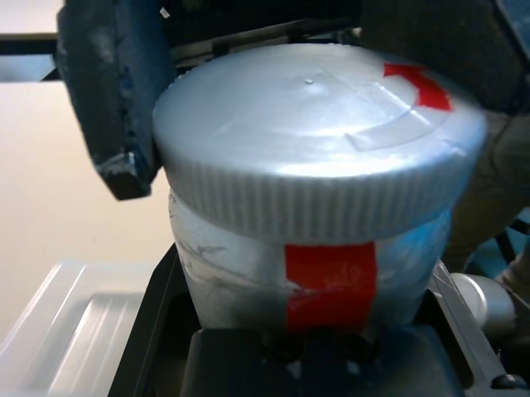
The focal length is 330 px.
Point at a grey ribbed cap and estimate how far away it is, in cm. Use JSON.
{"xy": [310, 144], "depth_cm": 5.2}
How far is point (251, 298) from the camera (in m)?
0.063
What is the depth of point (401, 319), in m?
0.072
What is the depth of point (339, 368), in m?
0.055
